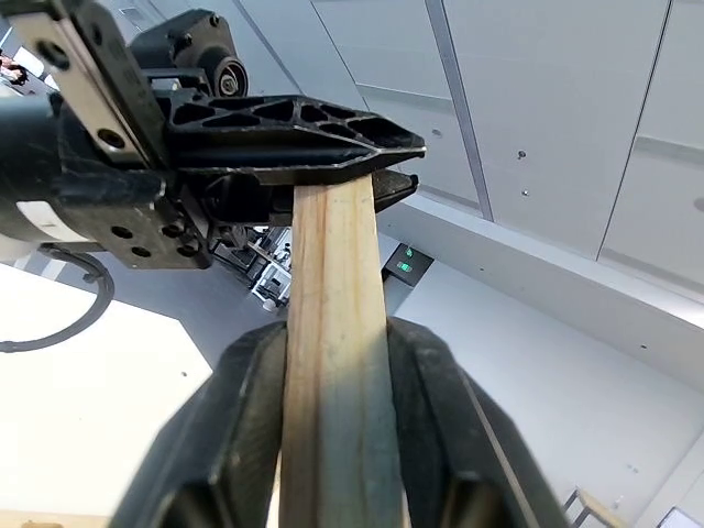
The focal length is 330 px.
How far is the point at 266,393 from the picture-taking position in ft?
0.24

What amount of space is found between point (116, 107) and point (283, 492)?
0.359 ft

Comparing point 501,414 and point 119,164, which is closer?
point 501,414

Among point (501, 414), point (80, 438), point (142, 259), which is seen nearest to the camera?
point (501, 414)

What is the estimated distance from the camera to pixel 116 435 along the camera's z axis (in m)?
0.40

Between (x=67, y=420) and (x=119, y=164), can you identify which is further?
(x=67, y=420)

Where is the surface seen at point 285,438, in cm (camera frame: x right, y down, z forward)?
(-1.5, 3.6, 7.9)

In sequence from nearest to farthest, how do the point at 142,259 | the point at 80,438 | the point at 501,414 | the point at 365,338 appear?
the point at 501,414 < the point at 365,338 < the point at 142,259 < the point at 80,438

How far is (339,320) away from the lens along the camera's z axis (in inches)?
3.70

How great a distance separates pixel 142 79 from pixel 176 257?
0.06 meters

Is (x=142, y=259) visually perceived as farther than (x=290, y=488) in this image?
Yes

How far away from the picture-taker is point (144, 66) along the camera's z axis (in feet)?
0.46

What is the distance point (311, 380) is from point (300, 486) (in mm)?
23

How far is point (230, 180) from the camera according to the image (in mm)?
132

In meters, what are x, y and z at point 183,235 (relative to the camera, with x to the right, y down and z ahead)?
(-0.058, -0.018, 0.116)

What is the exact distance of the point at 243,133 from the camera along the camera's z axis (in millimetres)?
109

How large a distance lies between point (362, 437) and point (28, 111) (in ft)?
0.51

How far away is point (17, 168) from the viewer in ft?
0.36

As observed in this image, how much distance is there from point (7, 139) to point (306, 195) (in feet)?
0.33

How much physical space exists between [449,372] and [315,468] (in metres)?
0.04

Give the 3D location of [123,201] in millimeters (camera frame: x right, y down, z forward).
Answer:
(-69, -26, 102)

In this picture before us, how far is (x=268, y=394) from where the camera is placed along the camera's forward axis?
74 mm

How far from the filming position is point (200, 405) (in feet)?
0.20
